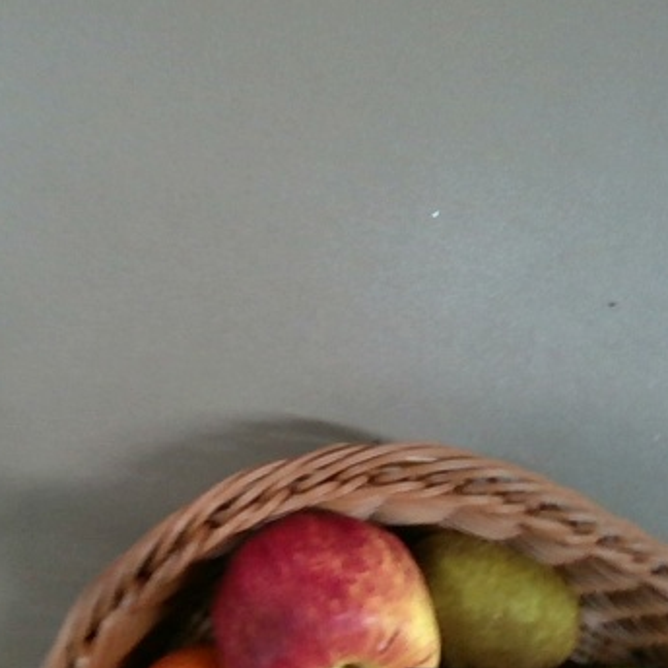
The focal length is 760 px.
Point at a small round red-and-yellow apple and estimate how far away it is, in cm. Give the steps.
Location: (321, 612)
Edge pixels: (219, 658), (425, 589)
Size in pixels = sqrt((425 - 219)^2 + (658 - 589)^2) = 217 px
Actual size ≈ 6.8 cm
Depth = focal length * actual size / size in pixels = 760 * 6.8 / 217 = 23.8 cm
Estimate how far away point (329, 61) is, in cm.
28.3
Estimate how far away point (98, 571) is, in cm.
31.2
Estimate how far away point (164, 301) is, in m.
0.295
